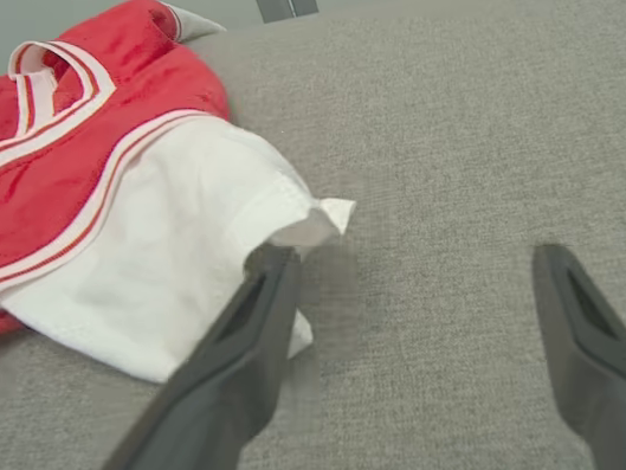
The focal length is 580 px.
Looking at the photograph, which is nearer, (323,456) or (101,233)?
(323,456)

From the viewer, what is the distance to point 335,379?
0.595 ft

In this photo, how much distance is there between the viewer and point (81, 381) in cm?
21.0

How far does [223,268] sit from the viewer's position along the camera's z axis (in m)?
0.178

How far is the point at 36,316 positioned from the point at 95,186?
0.053 meters

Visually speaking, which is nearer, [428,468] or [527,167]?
[428,468]

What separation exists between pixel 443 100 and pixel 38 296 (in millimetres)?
186

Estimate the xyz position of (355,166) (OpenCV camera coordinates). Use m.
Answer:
(0.018, -0.029, 0.251)

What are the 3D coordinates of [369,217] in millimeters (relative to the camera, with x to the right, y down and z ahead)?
(22, -7, 226)

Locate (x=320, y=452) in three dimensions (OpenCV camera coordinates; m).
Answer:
(0.002, 0.061, 0.168)

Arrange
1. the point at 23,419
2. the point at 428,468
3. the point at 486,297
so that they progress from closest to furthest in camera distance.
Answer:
the point at 428,468, the point at 486,297, the point at 23,419

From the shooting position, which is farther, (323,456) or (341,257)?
(341,257)

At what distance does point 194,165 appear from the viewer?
0.197 meters

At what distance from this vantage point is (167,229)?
20.4cm

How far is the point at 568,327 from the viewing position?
8.2 cm

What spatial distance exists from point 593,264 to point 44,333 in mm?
186

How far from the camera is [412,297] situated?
193 millimetres

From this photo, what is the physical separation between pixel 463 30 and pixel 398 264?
186 mm

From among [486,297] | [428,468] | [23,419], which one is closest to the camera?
[428,468]

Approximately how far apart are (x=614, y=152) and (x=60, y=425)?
0.219 metres

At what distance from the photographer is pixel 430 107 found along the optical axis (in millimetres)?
270

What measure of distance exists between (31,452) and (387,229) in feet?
0.450

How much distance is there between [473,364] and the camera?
17.1cm
